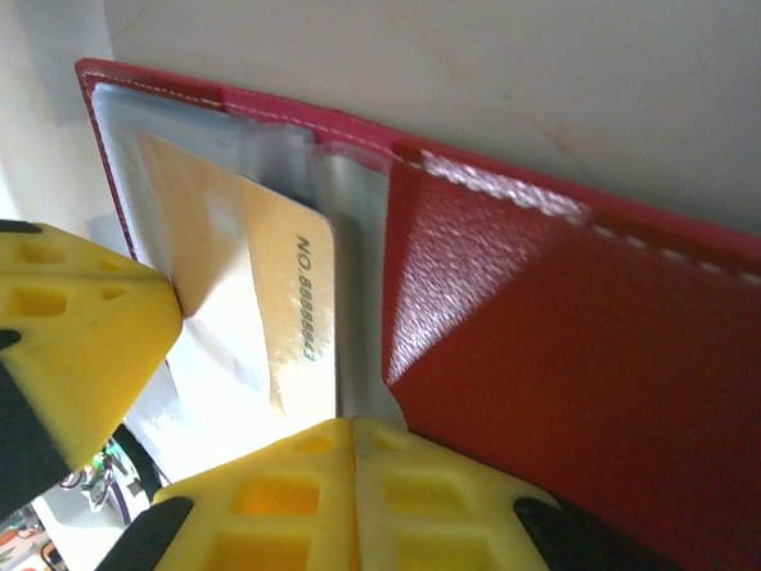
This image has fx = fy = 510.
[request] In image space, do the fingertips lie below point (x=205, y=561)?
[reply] no
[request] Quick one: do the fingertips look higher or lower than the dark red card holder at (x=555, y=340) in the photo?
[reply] lower
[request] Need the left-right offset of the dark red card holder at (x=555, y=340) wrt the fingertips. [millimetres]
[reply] right 23
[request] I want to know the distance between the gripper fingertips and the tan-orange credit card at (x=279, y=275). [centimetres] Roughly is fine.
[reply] 4
